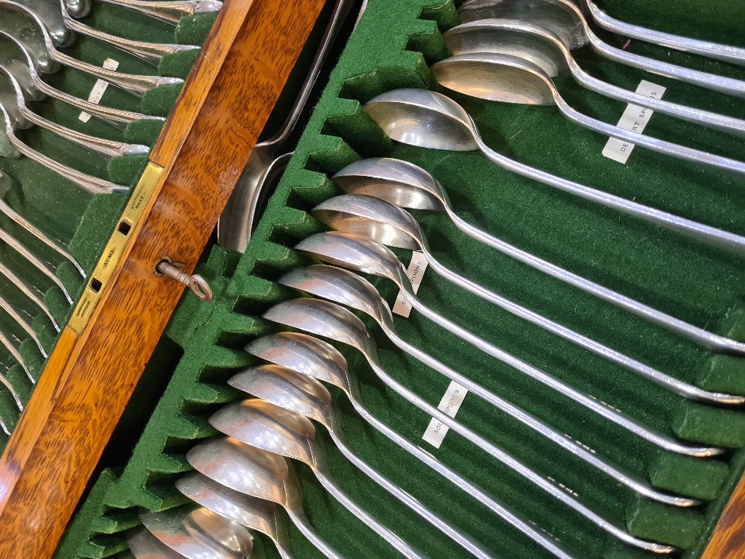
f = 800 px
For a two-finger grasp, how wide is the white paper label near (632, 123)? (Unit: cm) 1.0 centimetres
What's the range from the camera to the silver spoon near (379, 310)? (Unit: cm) 31.7 centimetres
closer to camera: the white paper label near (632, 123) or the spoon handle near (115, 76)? The white paper label
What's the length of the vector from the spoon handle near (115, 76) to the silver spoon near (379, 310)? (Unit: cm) 18.6 centimetres
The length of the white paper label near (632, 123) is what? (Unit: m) 0.032 metres
